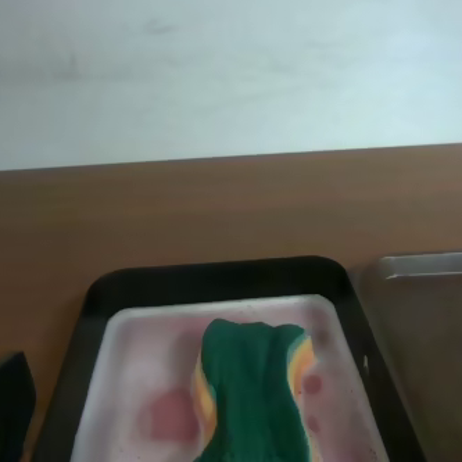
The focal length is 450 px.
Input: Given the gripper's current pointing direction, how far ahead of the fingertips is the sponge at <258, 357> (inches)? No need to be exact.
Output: Around 5in
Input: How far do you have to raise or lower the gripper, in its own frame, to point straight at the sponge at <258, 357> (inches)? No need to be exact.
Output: Down by 5in
